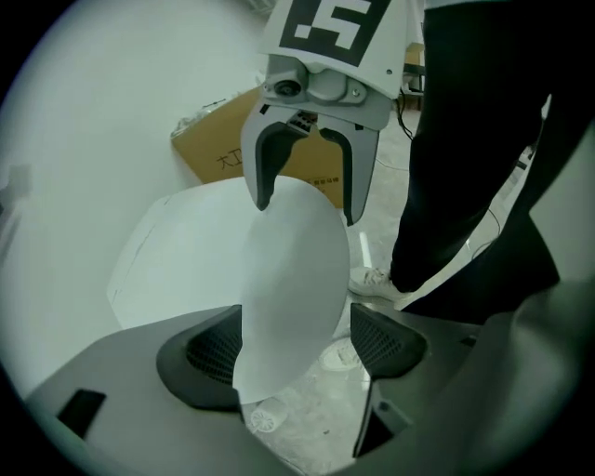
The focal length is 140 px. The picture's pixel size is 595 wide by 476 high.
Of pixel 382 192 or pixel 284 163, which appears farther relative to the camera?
pixel 382 192

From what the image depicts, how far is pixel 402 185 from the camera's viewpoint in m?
0.802

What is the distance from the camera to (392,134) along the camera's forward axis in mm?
1196

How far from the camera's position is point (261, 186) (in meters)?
0.136

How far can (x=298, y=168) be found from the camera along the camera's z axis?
2.006 ft

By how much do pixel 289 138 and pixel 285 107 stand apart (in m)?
0.041

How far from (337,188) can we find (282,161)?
1.989ft

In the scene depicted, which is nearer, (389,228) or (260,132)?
(260,132)

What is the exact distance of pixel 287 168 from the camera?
61.4 centimetres

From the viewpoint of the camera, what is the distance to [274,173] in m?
0.144

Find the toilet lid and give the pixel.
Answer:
[288, 278]

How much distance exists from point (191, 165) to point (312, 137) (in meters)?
0.656

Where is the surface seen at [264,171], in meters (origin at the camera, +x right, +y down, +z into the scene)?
(-0.034, -0.066, 0.131)

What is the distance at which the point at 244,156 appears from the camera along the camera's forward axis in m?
0.122

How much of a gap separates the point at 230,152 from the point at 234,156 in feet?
0.100

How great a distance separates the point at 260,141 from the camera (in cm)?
11.1

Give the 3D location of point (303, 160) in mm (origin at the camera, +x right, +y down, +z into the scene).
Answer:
(22, -341, 574)

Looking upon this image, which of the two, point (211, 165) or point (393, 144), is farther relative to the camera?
point (393, 144)
